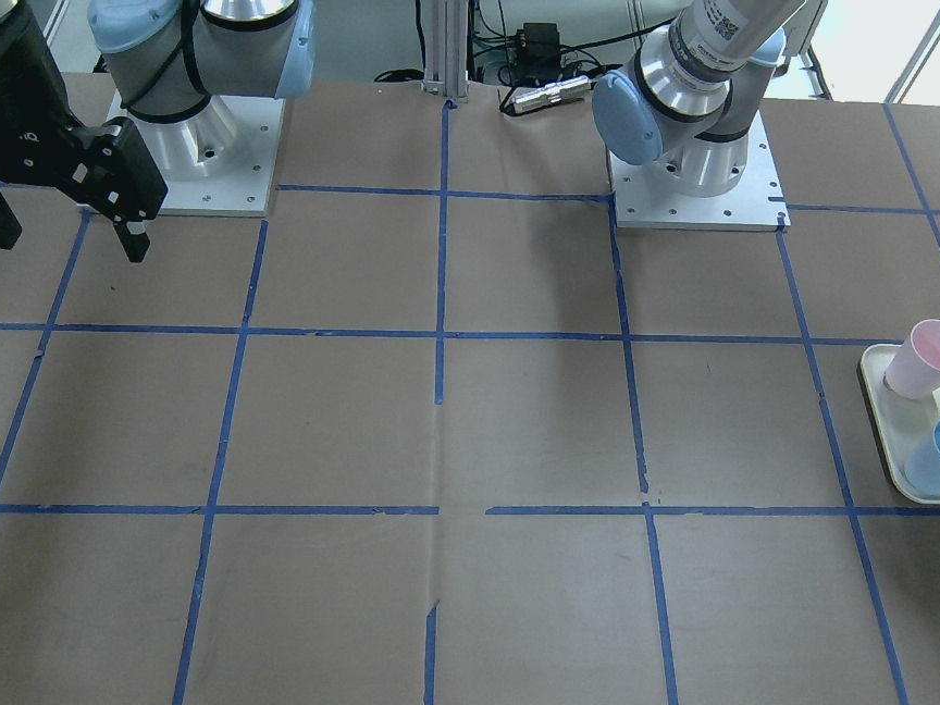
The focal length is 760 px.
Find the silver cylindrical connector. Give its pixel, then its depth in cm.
(559, 89), 118.1 cm
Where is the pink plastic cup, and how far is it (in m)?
(934, 350), 0.937 m
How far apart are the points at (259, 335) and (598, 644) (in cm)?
55.0
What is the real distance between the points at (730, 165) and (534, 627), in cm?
70.0
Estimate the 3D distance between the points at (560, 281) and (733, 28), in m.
0.374
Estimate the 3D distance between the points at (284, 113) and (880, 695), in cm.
109.3
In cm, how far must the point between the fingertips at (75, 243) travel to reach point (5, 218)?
4.6
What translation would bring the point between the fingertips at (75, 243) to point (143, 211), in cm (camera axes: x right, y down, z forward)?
7.1, -1.0, -5.0
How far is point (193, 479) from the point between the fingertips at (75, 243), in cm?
38.4
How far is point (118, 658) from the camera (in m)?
0.757
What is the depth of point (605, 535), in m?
0.844
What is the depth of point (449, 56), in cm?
113.8
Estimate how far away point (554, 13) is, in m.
2.350
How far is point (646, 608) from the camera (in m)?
0.807
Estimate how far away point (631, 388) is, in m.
0.943
